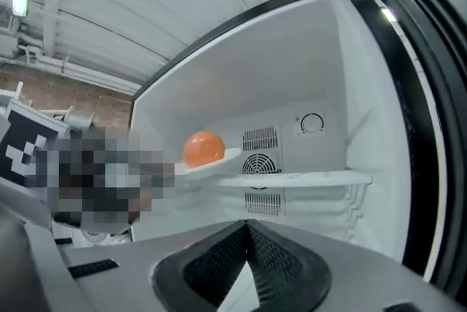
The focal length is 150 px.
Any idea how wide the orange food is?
1.8 inches
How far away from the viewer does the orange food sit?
5.9 inches
